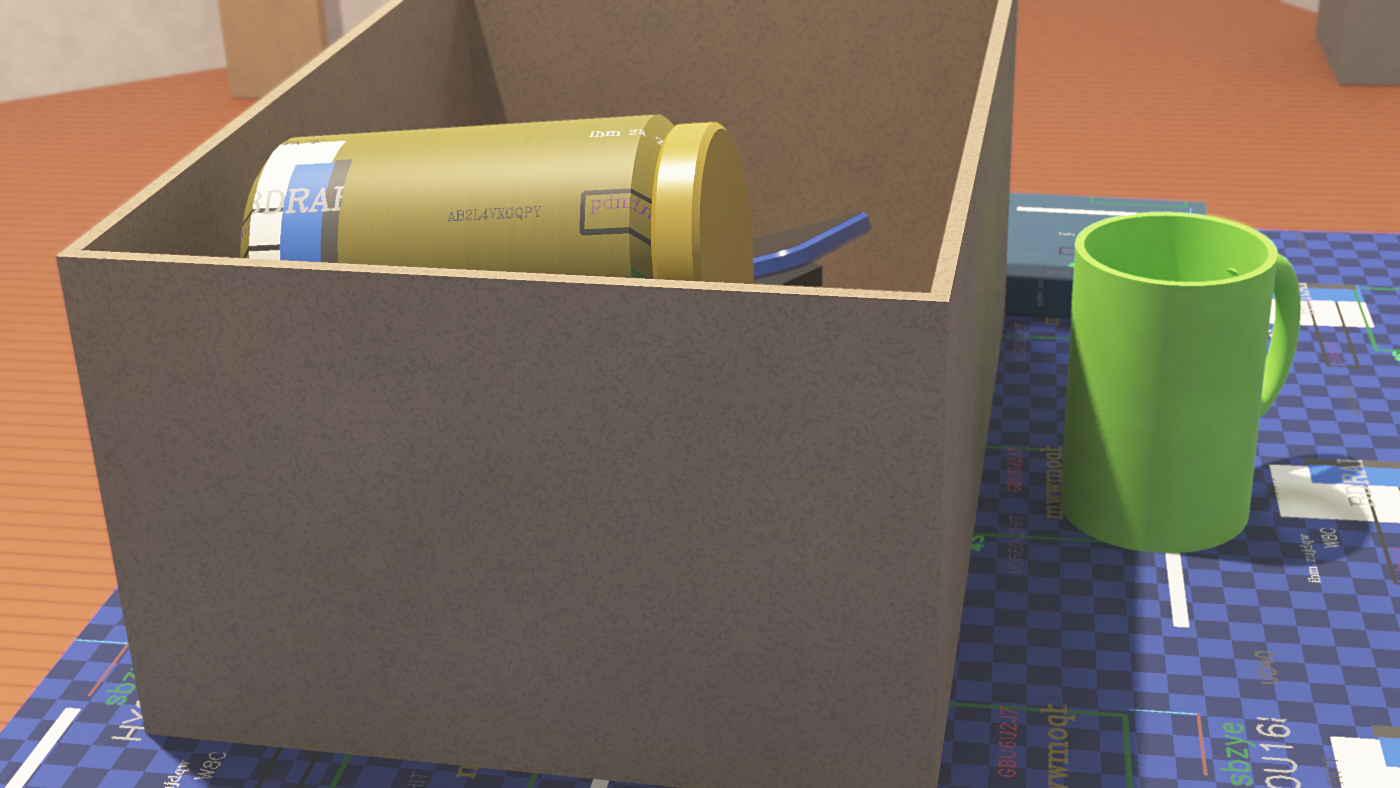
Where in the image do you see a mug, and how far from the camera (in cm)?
(1171, 377), 69.4 cm

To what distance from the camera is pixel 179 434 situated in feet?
1.918

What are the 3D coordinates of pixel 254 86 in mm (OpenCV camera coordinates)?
(-833, -575, 3616)

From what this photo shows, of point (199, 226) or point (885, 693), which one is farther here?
point (199, 226)

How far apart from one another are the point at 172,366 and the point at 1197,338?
351 millimetres

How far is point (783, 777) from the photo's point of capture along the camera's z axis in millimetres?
597

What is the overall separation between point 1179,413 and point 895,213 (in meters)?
0.242

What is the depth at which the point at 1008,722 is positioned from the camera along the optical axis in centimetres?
63.2

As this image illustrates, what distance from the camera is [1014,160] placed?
319.9 centimetres

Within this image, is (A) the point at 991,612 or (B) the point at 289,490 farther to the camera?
(A) the point at 991,612

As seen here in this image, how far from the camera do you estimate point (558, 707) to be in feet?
1.974

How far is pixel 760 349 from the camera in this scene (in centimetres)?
53.4

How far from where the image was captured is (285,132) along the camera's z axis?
71.0 centimetres

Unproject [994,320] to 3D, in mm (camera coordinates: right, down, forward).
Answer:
(124, -31, 816)

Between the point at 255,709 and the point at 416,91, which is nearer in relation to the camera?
the point at 255,709

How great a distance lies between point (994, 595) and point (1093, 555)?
0.048m

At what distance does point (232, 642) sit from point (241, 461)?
67 mm

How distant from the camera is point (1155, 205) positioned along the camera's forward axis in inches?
39.13
